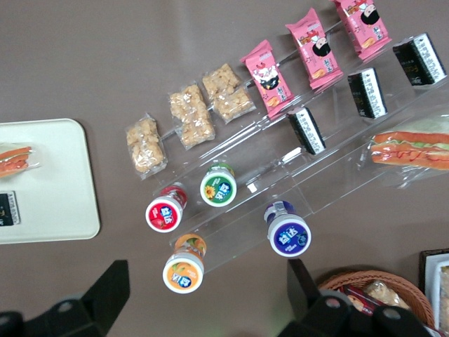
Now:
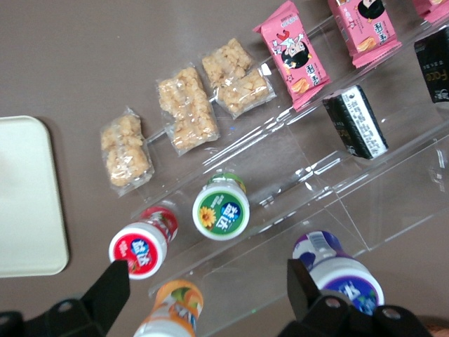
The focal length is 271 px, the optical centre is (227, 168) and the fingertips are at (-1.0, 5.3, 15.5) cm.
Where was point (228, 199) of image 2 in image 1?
[222, 180]
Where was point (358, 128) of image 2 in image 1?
[306, 135]
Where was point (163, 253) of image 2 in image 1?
[180, 216]
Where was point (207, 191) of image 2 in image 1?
[209, 175]
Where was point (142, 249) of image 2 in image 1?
[167, 213]
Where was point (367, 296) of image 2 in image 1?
[302, 234]
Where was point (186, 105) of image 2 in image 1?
[191, 113]
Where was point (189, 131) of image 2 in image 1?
[193, 132]
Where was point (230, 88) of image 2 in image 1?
[223, 101]
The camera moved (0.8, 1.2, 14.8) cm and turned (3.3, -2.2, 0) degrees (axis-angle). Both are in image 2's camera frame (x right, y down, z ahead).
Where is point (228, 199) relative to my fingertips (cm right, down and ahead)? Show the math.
Match in image 1: (222, 180)
Lens distortion: small
Without the rotation = (222, 180) rotated by (-3.3, 2.2, 0) degrees = (232, 196)
Shift in x = 232 − 228 = 4 px, too small to triangulate
Depth ≈ 25.5 cm
Right of the camera = (x − centre x) × depth ÷ focal length = (228 − 227) × 25.5 ÷ 271 = 0.1 cm
Down from the camera = (y − centre y) × depth ÷ focal length = (199 − 168) × 25.5 ÷ 271 = 2.9 cm
From the fingertips = (right, down, depth) − fingertips = (0.1, 2.9, 25.5) − (-1.0, 5.3, 15.5) = (1.1, -2.4, 10.0) cm
Is that point where the fingertips would close? no
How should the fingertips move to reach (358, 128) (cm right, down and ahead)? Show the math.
Match in image 1: (306, 135)
Lens distortion: small
Without the rotation = (306, 135) rotated by (-3.3, 2.2, 0) degrees = (317, 150)
Shift in x = 317 − 358 = -41 px
Pixels from centre = 317 − 227 = 90 px
Depth = (focal length × move right − pixels from centre × move ahead) ÷ shift = (271 × 0.8 − 90 × 14.8) ÷ (-41) = (216.8 − 1332) ÷ (-41) = -1115.2 ÷ (-41) = 27.2 cm
Right of the camera = (x − centre x) × depth ÷ focal length = (358 − 227) × 27.2 ÷ 271 = 13.1 cm
Down from the camera = (y − centre y) × depth ÷ focal length = (128 − 168) × 27.2 ÷ 271 = -4.0 cm
From the fingertips = (right, down, depth) − fingertips = (13.1, -4.0, 27.2) − (-1.0, 5.3, 15.5) = (14.1, -9.3, 11.7) cm
Is that point where the fingertips would close? no
